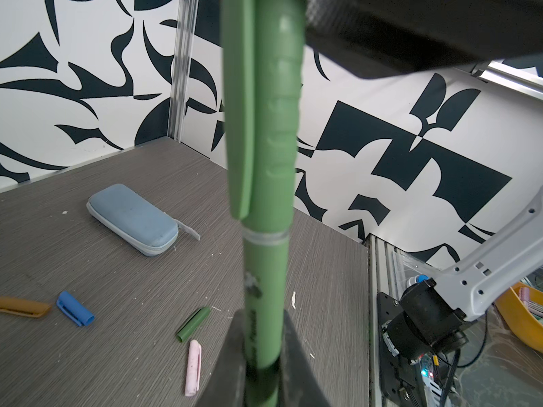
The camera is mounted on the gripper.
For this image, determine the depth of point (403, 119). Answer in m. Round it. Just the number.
0.56

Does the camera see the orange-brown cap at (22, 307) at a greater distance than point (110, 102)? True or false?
false

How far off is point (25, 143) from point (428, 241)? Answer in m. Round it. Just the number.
0.99

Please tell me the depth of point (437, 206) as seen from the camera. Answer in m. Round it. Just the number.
0.63

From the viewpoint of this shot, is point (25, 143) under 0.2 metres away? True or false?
false

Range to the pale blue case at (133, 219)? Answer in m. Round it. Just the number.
0.40

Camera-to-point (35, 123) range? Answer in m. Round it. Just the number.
0.42

